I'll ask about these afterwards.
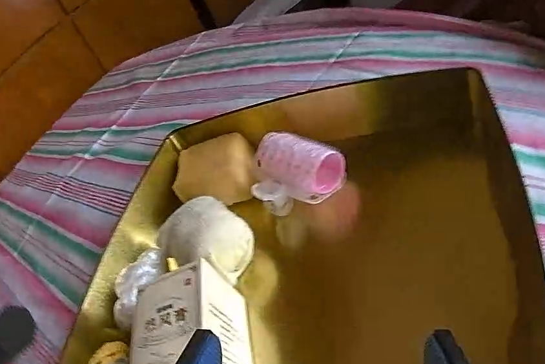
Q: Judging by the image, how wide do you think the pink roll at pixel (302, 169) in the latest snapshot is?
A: around 46 mm
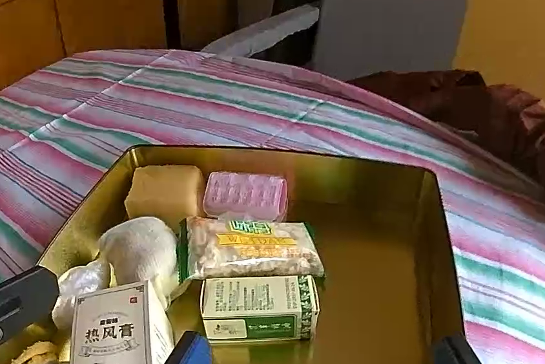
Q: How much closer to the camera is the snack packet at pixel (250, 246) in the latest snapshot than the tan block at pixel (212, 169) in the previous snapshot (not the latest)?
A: 41 mm
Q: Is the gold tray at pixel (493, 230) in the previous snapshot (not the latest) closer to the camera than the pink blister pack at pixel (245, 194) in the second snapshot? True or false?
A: true
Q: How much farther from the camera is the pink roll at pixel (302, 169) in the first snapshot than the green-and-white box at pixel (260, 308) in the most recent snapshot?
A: 43 mm
